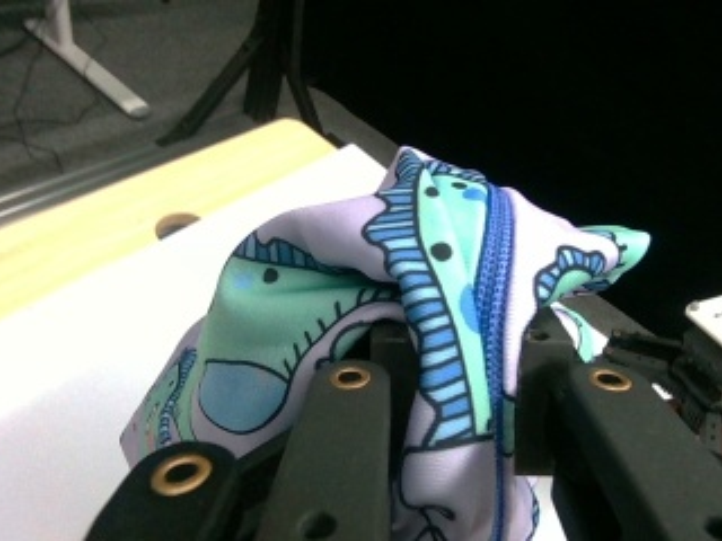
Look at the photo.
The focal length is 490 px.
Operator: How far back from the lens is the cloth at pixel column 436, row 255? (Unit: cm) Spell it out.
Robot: eight centimetres
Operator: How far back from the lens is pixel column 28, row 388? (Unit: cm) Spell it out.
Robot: thirty-six centimetres
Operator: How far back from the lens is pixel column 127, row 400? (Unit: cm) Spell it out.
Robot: thirty-seven centimetres
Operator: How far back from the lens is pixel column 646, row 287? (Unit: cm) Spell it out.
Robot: one hundred twenty-four centimetres
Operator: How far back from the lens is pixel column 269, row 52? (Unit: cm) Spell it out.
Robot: one hundred forty-nine centimetres
